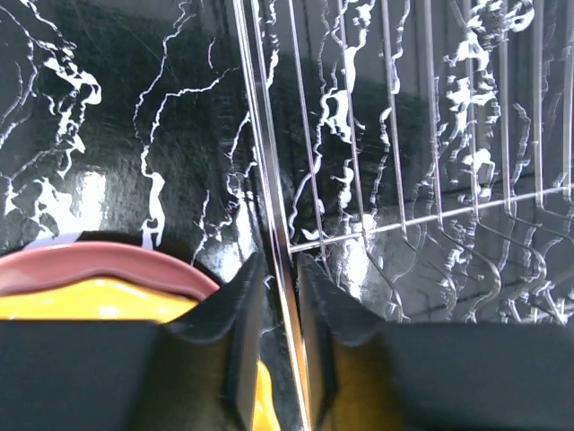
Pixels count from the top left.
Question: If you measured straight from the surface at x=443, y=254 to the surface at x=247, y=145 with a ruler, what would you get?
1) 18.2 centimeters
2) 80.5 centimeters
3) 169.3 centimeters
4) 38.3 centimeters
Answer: 1) 18.2 centimeters

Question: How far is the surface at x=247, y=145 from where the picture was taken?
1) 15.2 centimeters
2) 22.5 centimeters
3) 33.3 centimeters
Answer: 2) 22.5 centimeters

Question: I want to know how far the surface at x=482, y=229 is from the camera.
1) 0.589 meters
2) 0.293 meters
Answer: 2) 0.293 meters

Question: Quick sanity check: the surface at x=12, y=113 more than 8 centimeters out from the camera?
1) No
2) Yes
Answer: 2) Yes

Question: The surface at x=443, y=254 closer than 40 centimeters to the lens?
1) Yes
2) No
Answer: 1) Yes

